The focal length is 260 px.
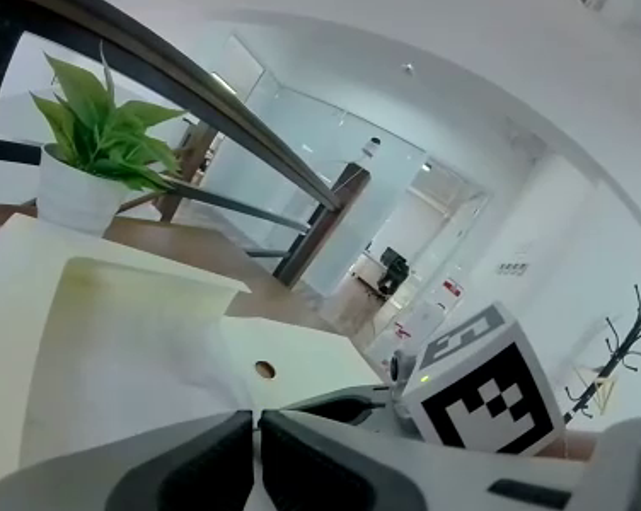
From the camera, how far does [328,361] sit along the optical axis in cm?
37.0

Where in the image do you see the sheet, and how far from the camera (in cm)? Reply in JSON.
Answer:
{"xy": [138, 353], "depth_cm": 16.4}

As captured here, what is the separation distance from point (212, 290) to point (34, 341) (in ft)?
0.63

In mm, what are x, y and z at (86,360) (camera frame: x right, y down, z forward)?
(-163, 72, 124)

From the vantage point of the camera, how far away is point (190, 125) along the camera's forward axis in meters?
2.07

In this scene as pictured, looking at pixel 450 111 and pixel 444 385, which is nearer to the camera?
pixel 444 385

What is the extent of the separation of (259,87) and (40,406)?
14.772ft

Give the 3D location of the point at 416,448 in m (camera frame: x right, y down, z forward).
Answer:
(0.032, 0.056, 0.065)

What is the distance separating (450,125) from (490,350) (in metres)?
3.81

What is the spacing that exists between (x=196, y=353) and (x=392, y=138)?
384.3cm

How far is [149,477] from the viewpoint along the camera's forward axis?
0.129 feet

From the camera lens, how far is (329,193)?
1.30 metres

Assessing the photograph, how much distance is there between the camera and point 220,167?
3703mm

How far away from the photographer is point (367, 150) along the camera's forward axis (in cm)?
150.6

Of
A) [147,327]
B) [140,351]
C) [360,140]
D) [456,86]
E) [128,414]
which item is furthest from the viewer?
[360,140]

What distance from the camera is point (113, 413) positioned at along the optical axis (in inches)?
4.36

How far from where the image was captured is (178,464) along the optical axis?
47mm

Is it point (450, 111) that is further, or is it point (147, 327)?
point (450, 111)
